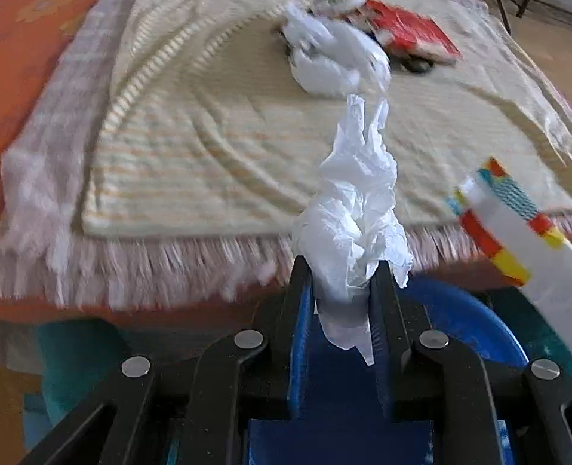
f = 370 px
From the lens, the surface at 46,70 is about 31.0 centimetres away.
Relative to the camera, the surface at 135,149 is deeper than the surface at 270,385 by 18.2 centimetres.
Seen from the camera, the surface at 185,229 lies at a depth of 22.9 centimetres.
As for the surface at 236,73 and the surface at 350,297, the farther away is the surface at 236,73.
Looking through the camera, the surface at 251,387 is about 7.2 centimetres away.
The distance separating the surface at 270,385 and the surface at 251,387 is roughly 0.4 centimetres.
